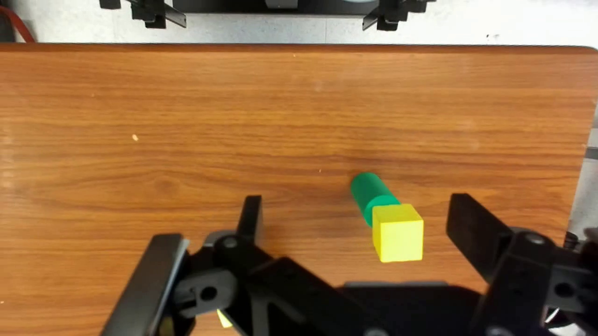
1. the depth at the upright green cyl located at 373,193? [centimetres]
27.2 centimetres
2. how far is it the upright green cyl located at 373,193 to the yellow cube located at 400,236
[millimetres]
45 millimetres
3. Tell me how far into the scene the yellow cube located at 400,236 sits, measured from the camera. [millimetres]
238 millimetres
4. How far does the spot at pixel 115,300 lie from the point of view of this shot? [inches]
13.6 inches
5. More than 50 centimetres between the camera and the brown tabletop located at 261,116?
no
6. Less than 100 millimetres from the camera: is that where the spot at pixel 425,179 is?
no
